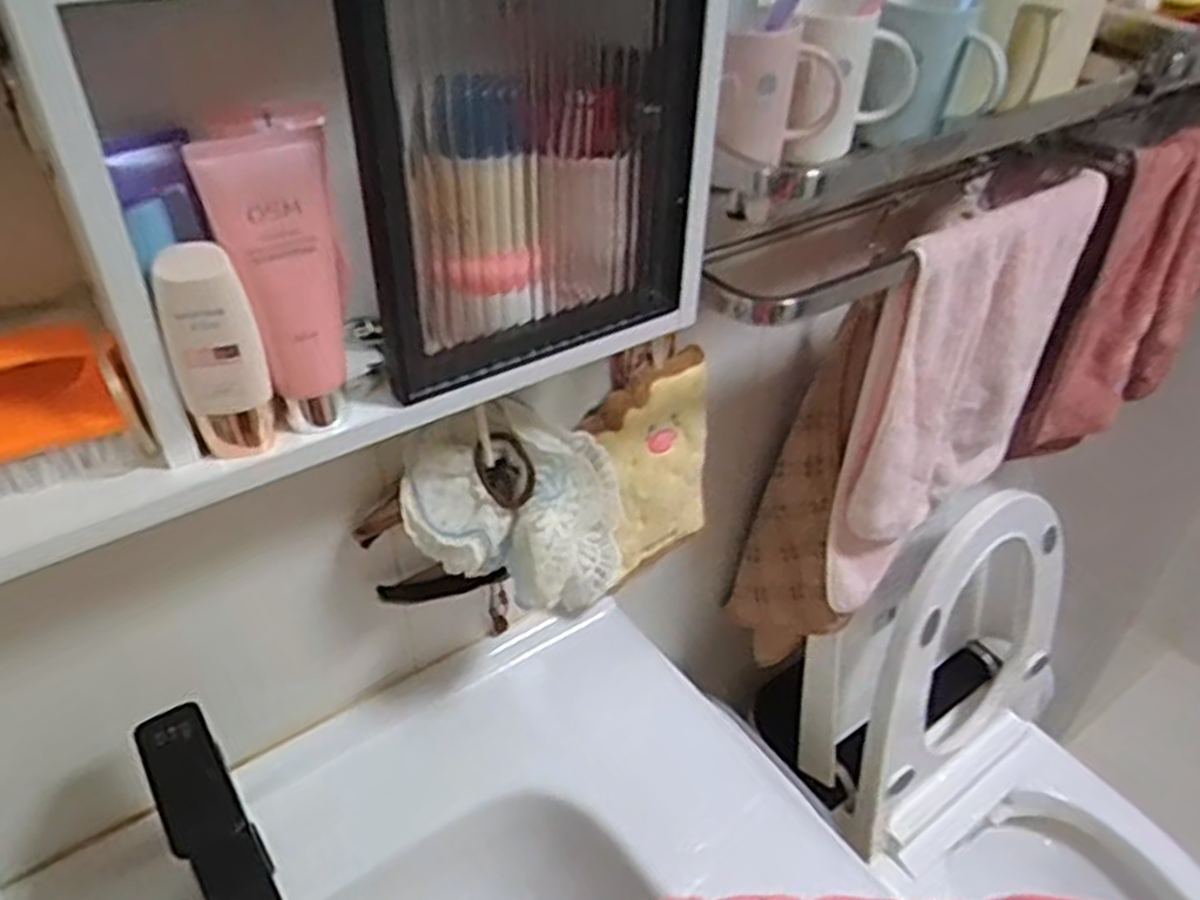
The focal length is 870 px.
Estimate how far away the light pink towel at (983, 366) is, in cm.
85.2
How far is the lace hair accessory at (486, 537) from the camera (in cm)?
65.4
